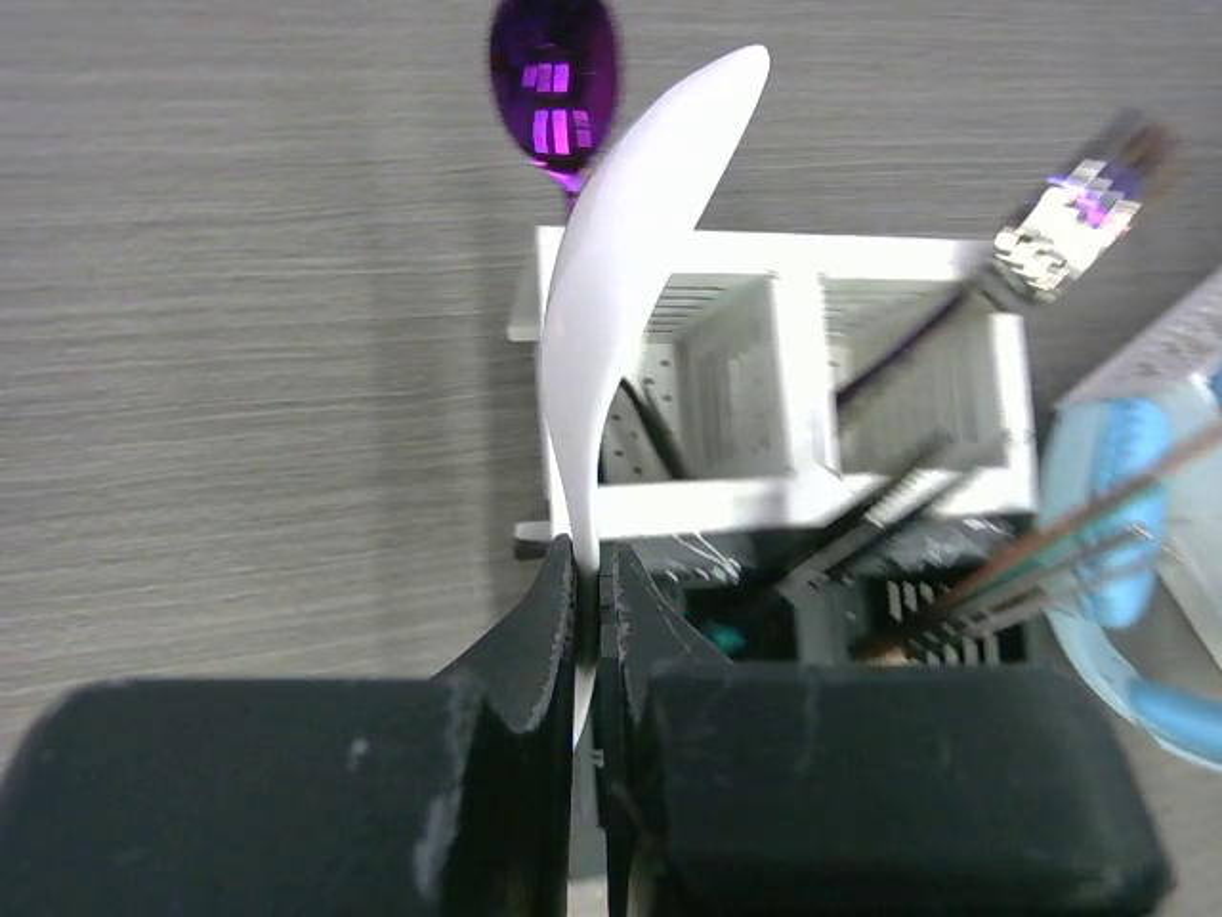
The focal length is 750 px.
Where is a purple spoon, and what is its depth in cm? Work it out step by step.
Location: (554, 62)
Endpoints: (497, 103), (615, 103)
Apparent size = 615 − 497 = 118 px
Actual size ≈ 3.4 cm
Distance = focal length × actual size ÷ apparent size = 750 × 3.4 ÷ 118 = 21.6 cm
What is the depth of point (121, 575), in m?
0.329
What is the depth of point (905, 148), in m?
0.444
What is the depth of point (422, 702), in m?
0.033
